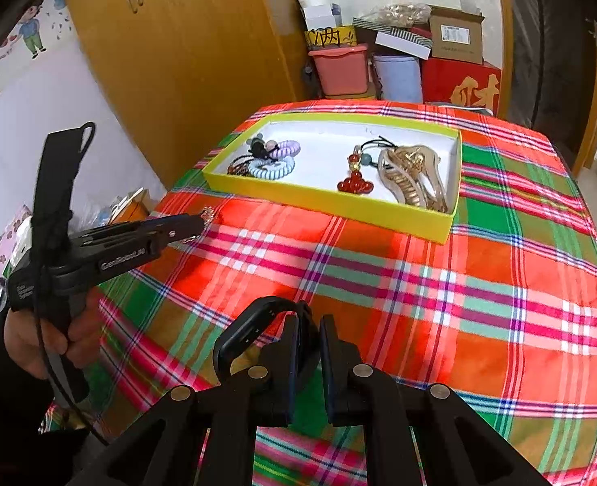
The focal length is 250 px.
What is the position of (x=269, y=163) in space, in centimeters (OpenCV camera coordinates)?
(-3.5, -9.6, 29.1)

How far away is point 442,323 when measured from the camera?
0.14 meters

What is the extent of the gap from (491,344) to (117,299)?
36.6 centimetres

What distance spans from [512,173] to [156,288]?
420 mm

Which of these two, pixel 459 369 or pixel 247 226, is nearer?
pixel 459 369

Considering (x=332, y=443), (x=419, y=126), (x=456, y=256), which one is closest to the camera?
(x=332, y=443)

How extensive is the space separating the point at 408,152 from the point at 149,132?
1.11m

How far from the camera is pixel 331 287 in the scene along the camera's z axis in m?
0.18

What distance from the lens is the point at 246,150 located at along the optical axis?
0.34m

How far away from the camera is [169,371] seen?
167 mm

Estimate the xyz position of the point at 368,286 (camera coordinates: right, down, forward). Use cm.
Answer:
(5.0, 3.1, 17.4)

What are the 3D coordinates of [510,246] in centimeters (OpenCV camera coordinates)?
(18.1, -0.1, 15.6)

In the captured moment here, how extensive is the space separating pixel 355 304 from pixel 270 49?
2.486ft

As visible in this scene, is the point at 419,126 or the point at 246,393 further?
the point at 419,126

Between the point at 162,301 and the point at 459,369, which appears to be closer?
the point at 459,369

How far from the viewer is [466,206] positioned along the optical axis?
0.639 feet

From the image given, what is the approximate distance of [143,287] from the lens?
236mm

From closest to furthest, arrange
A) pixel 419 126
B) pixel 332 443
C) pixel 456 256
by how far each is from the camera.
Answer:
1. pixel 332 443
2. pixel 456 256
3. pixel 419 126

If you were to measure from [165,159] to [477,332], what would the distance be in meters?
1.25

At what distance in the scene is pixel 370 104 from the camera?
370 millimetres

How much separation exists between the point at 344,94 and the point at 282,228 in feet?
2.90

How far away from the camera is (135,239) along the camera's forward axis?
0.426 feet

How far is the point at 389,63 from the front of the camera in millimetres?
737
